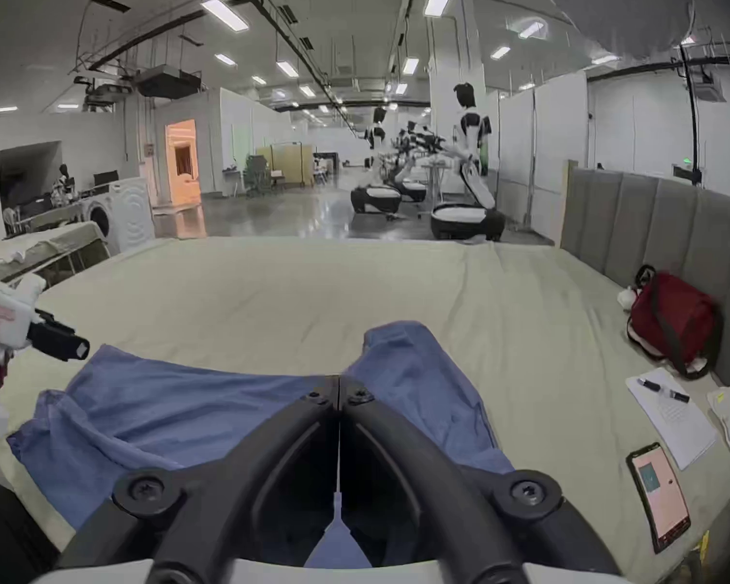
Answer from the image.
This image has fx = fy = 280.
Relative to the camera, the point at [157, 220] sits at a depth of 166.7 inches.
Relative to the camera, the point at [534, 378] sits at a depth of 14.9 inches.
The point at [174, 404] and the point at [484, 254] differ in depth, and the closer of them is the point at [174, 404].
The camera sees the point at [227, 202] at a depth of 221.5 inches.
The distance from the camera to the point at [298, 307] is 22.9 inches.
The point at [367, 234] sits 116.4 inches from the camera.
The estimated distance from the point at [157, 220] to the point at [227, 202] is 70.9 inches.
